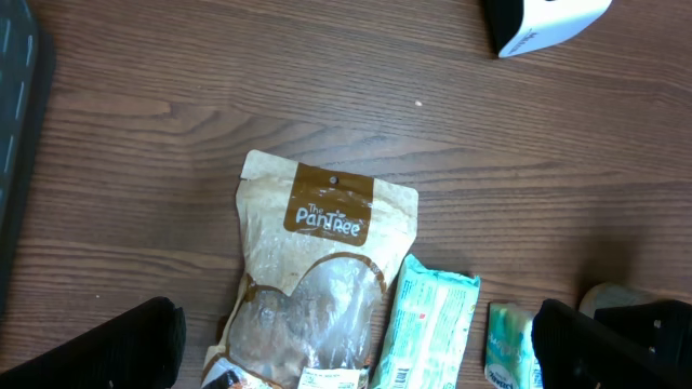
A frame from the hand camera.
**Which of the PanTree snack pouch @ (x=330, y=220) or the teal packet @ (x=436, y=300) would a right-to-left scan of the image pass over second?
1: the PanTree snack pouch
2: the teal packet**
1

**For someone opposite the camera, to bring the teal packet @ (x=436, y=300) closer to the PanTree snack pouch, should I say move it to your right or left?
1: right
2: left**
1

**Looking from the bottom of the picture upward, is the PanTree snack pouch seen earlier than the teal packet @ (x=436, y=300)?
1: no
2: yes**
1

